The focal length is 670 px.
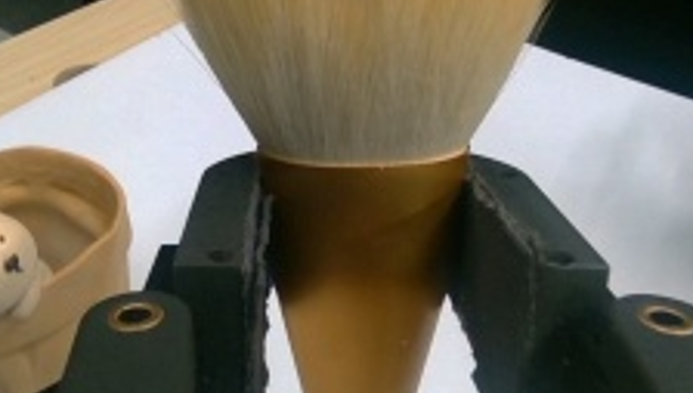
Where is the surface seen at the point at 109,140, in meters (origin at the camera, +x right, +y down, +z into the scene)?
(-0.133, -0.031, 0.367)

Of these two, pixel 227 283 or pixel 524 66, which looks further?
pixel 524 66

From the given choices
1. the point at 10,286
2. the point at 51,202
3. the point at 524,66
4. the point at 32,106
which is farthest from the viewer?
the point at 524,66

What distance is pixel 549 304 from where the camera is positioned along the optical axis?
66 millimetres

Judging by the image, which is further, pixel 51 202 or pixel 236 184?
pixel 51 202

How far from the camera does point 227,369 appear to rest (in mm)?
73

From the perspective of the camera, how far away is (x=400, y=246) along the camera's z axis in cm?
8.5

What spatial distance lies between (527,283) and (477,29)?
2.6 centimetres

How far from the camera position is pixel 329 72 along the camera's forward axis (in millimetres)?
70

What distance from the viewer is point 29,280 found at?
0.579ft

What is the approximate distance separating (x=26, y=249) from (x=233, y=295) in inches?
5.08

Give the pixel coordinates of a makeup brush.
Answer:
[357, 106]

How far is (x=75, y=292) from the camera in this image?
20.2 cm

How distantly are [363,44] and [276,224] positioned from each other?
0.029m

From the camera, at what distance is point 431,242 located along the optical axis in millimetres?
86

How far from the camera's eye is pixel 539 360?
0.069m

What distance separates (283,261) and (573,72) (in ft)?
1.584

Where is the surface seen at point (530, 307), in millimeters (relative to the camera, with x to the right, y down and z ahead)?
(18, 11, 66)
